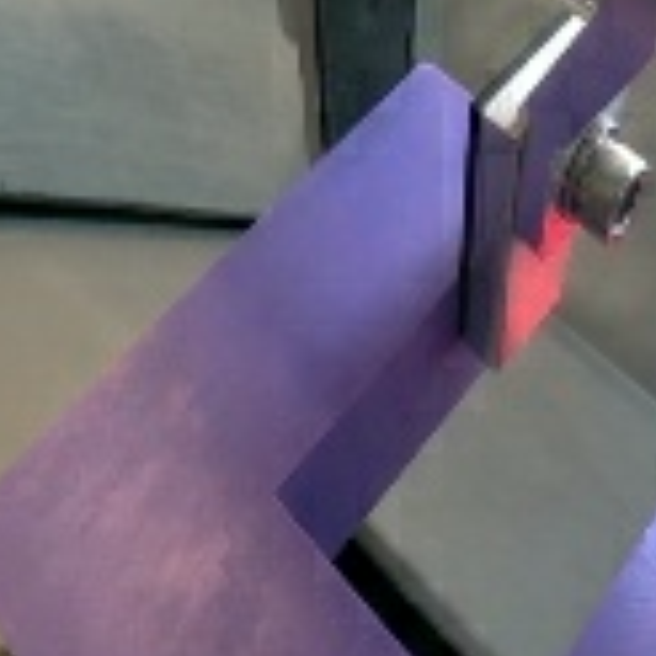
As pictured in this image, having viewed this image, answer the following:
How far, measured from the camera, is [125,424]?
0.175 meters

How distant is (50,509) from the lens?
167 mm

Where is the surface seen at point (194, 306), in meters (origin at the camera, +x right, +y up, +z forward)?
(-0.029, 0.003, 0.189)

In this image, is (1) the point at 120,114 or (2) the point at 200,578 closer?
(2) the point at 200,578

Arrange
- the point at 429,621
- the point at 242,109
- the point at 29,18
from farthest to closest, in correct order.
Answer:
the point at 242,109, the point at 29,18, the point at 429,621

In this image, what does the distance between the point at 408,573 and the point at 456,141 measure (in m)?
0.090

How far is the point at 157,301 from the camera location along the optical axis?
1.014 feet

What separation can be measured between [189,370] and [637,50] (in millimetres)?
101

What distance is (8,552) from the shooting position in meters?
0.162

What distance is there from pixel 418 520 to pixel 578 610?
0.061 meters

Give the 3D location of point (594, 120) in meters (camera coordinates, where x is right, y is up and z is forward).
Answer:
(0.052, 0.030, 0.162)

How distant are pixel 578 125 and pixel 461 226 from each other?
0.133 feet

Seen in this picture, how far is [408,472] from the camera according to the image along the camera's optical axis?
299 millimetres

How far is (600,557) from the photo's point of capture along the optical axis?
31.7 centimetres

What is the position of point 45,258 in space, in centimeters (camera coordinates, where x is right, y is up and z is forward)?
(-9.7, 1.7, 29.5)

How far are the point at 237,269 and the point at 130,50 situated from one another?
7.71 inches

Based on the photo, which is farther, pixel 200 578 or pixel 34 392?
pixel 34 392

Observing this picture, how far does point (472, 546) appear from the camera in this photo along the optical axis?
11.00 inches

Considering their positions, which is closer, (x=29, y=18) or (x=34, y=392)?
(x=34, y=392)

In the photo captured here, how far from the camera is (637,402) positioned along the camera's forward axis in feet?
1.657

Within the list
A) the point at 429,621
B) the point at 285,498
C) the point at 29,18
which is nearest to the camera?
the point at 429,621

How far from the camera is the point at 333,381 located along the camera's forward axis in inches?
6.95

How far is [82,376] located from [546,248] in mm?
142
